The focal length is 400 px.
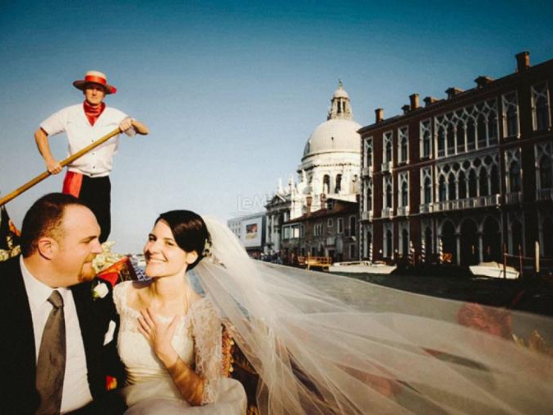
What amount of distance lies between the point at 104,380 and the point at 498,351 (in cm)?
221

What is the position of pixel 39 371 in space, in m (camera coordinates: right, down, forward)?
(-0.97, 0.67, 1.68)

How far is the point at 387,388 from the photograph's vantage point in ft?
7.94

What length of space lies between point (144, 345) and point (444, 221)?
27800mm

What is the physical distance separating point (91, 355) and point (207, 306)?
0.67 m

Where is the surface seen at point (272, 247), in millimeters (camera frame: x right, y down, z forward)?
(-633, 6412, 64397)

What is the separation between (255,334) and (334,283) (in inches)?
39.1

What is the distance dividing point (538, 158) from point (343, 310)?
24.4 metres

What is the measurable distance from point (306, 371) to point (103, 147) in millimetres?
2322

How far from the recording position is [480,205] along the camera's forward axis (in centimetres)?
2516

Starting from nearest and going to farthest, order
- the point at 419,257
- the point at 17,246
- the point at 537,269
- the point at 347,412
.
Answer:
1. the point at 347,412
2. the point at 17,246
3. the point at 537,269
4. the point at 419,257

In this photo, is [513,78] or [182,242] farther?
[513,78]

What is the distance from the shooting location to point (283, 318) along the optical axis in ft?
9.08

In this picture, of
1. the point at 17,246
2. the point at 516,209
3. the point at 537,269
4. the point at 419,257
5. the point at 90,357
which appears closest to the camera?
the point at 90,357

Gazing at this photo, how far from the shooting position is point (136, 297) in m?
2.52

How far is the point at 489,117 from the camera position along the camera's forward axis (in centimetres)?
2536

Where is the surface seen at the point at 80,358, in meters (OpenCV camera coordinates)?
(-0.91, 0.70, 1.90)

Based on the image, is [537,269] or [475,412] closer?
[475,412]

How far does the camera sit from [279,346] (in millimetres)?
2596

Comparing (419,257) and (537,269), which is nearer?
(537,269)

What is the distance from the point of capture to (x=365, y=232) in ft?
108

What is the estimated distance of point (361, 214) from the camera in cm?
3338

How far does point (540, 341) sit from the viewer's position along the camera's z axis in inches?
91.9
